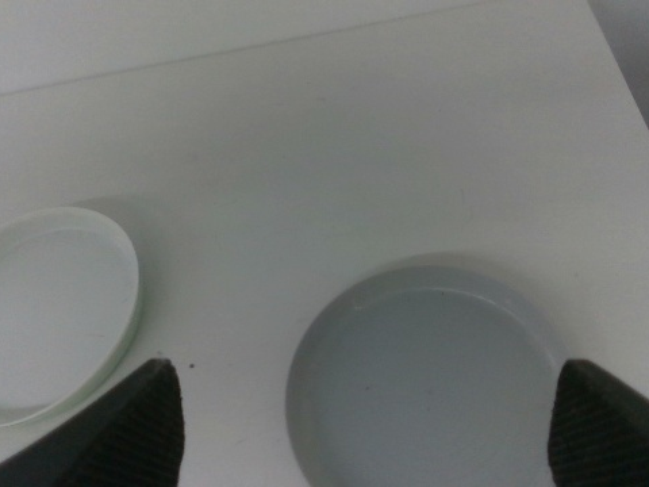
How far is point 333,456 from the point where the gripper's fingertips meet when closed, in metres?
0.305

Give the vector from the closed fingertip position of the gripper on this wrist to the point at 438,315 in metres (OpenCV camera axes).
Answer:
(0.073, 0.020, 0.317)

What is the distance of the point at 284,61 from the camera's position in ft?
2.024

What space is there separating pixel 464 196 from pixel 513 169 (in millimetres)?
47

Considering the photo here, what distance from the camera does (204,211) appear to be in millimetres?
531

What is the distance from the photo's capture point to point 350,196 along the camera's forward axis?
51.4cm

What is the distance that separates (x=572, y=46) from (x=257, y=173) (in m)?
0.311

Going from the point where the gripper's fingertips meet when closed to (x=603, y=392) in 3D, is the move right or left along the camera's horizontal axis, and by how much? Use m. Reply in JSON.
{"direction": "right", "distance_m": 0.037}

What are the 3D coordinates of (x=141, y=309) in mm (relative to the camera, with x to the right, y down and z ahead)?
(-144, 52, 485)

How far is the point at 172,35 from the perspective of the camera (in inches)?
24.71

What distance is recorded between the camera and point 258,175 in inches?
21.40

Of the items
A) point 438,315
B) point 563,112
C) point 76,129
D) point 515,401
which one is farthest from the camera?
point 76,129

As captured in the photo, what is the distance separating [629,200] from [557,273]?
0.280ft

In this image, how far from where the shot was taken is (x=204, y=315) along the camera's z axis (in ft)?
1.561

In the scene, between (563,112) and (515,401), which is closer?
(515,401)

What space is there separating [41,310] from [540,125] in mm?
440

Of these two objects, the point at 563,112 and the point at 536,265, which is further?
the point at 563,112

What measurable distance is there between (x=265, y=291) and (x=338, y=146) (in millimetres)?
152

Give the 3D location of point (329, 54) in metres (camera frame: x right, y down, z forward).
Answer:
(0.005, -0.188, 0.611)

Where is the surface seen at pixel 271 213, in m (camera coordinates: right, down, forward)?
(-0.045, -0.026, 0.519)

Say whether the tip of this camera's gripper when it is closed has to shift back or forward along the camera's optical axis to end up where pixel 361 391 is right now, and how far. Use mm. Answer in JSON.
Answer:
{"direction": "forward", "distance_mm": 302}

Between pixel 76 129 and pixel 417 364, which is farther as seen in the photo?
pixel 76 129

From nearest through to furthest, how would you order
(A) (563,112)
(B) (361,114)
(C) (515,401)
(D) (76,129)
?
1. (C) (515,401)
2. (A) (563,112)
3. (B) (361,114)
4. (D) (76,129)

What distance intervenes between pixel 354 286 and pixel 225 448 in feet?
0.471

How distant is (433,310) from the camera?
0.438m

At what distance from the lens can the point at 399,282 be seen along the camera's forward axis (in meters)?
0.447

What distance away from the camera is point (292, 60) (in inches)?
24.21
